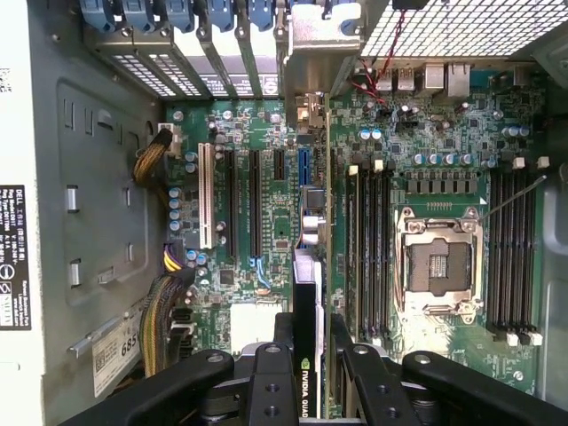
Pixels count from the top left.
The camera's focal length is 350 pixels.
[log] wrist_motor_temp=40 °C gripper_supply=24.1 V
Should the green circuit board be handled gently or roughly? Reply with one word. Gently
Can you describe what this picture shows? A black gripper reaches into an open computer case with a green circuit board, memory slots, bundled cables and an upright NVIDIA-labelled card.
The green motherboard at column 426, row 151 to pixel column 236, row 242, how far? ~0.177m
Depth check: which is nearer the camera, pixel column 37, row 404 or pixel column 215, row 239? Pixel column 37, row 404
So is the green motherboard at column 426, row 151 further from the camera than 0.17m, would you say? Yep
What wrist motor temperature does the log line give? The log gives a wrist motor temperature of 40 °C.
